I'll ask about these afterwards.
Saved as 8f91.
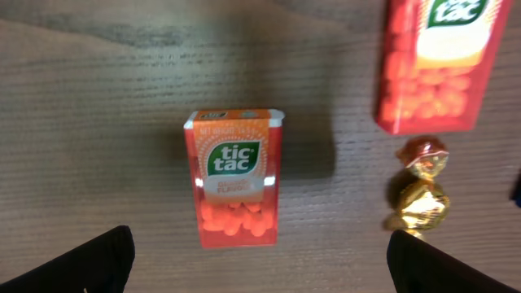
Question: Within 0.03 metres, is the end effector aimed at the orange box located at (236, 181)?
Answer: yes

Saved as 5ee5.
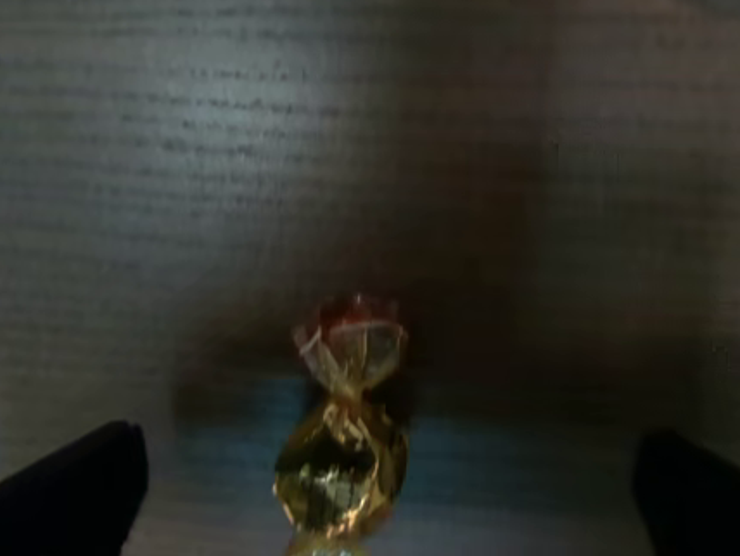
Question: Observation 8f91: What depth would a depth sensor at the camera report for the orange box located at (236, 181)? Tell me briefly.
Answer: It's about 0.108 metres away.

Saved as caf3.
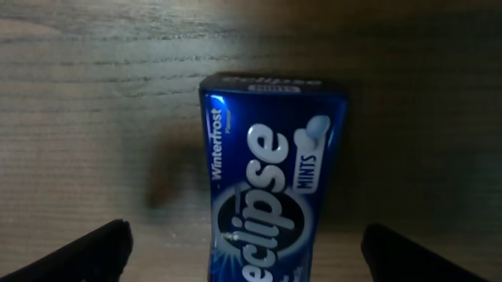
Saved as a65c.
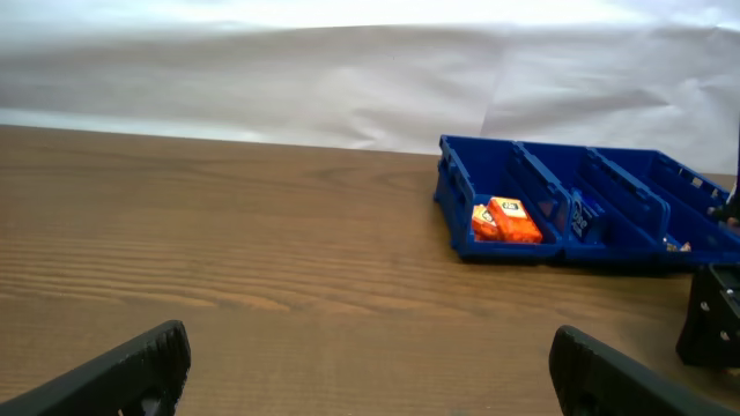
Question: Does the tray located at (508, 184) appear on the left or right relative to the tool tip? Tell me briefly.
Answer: Right, I think.

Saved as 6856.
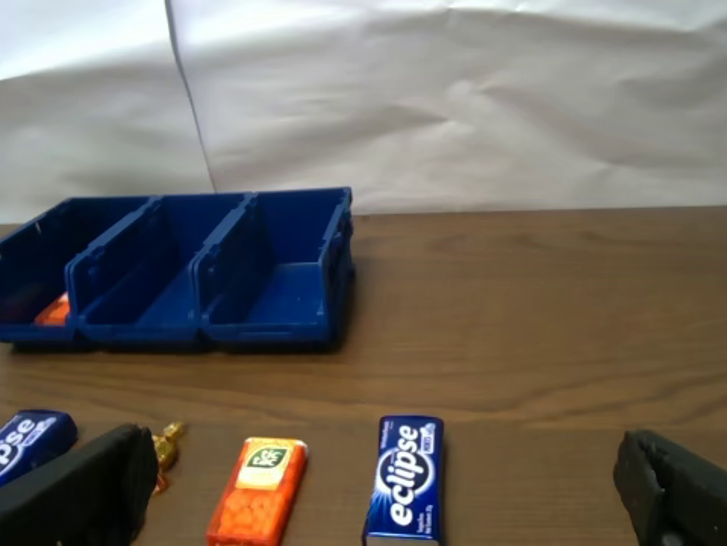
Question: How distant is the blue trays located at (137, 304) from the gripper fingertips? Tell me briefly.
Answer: 0.408 metres from the fingertips.

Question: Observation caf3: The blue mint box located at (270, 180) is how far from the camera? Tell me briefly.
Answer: It's about 0.071 metres away.

